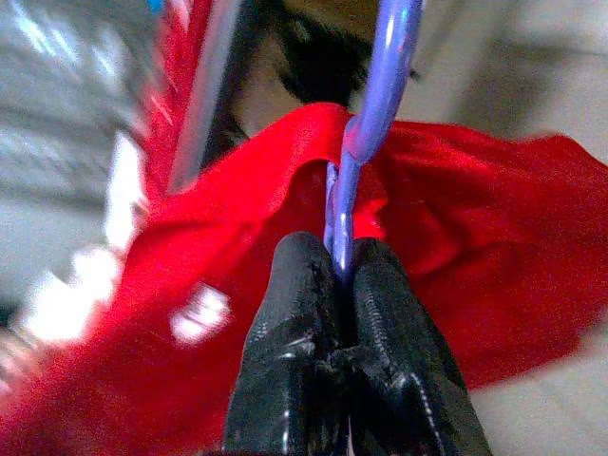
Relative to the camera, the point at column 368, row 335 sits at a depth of 6.4cm.
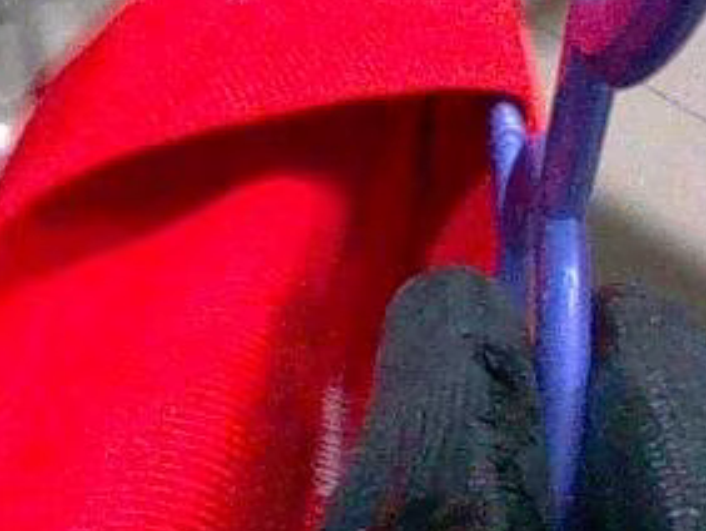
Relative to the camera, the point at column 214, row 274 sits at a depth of 14.2cm.
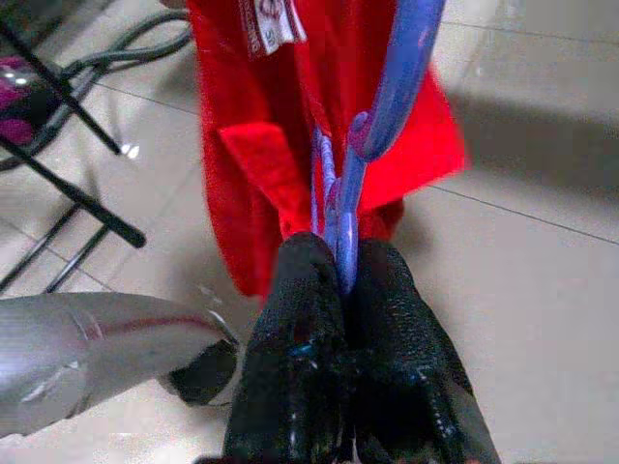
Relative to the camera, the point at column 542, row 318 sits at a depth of 70.5cm.
